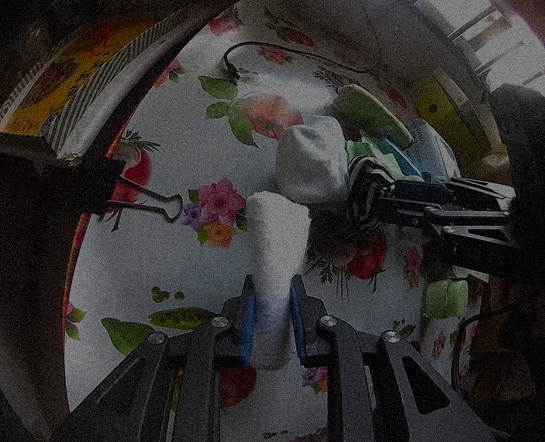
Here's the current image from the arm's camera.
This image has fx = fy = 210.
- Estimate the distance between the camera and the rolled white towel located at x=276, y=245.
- 0.107 metres
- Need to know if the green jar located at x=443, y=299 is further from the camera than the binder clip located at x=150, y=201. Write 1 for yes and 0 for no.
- 1
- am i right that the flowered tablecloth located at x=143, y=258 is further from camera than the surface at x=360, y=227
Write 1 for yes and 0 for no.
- 0
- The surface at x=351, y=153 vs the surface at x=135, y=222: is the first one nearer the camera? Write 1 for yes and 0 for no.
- 0
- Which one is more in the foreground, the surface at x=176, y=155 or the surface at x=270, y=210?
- the surface at x=270, y=210
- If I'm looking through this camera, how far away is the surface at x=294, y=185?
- 0.155 metres
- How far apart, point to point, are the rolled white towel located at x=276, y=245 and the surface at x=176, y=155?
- 0.121 metres
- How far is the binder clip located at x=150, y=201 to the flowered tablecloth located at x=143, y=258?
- 0.046 metres
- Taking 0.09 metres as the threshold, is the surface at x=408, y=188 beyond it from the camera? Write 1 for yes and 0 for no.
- 1
